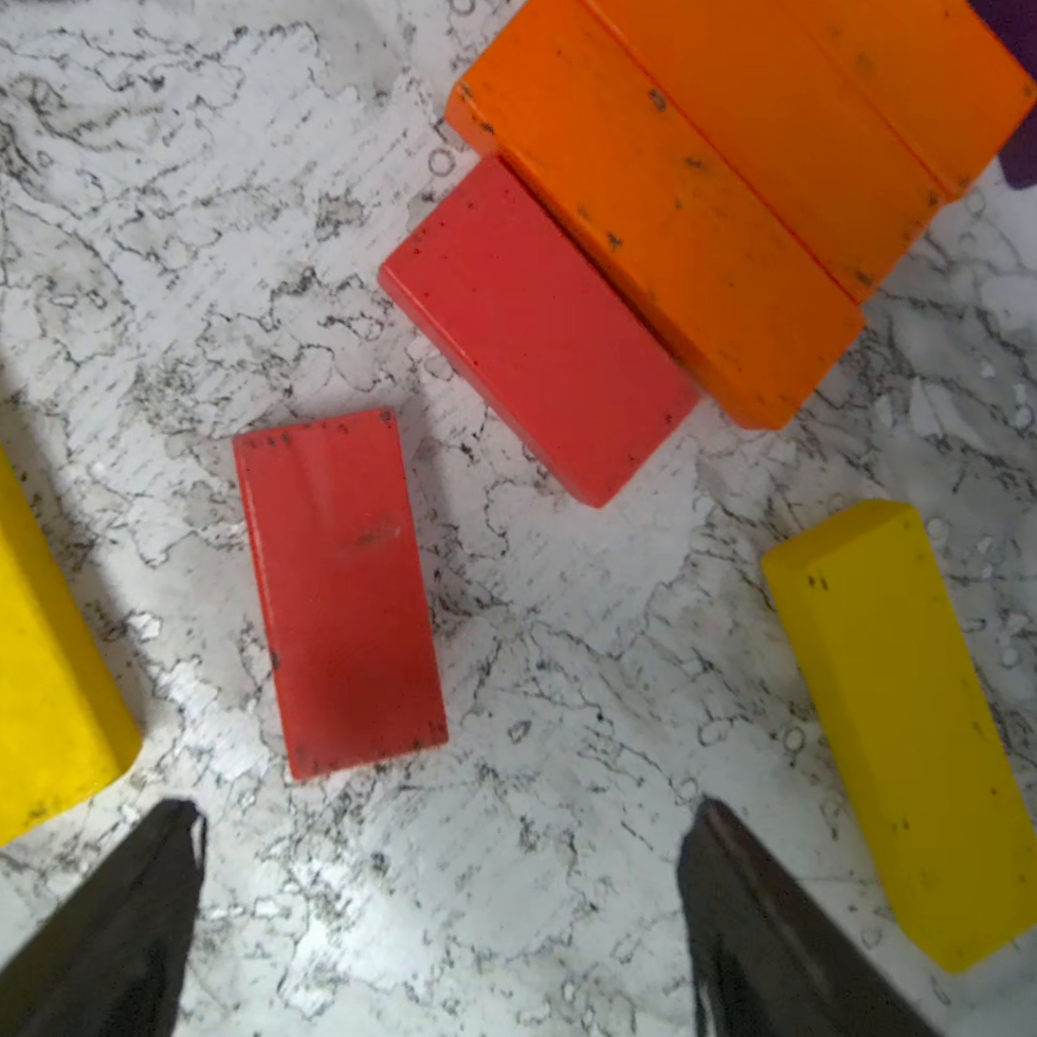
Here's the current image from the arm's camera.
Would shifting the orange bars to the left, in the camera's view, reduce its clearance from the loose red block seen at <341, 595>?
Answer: yes
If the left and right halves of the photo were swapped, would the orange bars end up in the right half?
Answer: no
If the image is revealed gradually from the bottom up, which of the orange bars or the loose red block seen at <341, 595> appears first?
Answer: the loose red block
